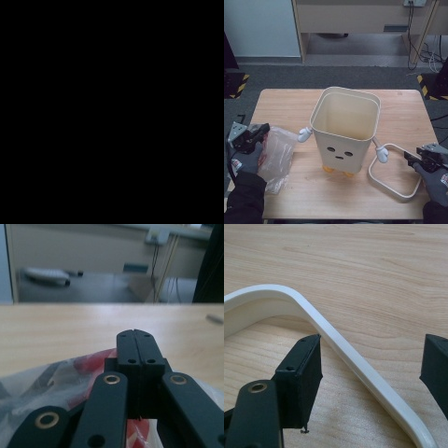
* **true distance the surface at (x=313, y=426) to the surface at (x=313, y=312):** 68 millimeters
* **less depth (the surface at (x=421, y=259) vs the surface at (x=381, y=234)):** the surface at (x=421, y=259)
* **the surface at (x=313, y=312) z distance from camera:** 126 millimeters
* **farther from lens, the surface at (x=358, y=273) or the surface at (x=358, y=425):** the surface at (x=358, y=273)
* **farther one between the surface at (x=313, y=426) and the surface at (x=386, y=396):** the surface at (x=313, y=426)
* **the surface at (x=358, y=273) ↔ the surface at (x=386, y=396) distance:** 141 millimeters
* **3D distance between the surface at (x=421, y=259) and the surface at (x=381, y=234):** 65 millimeters
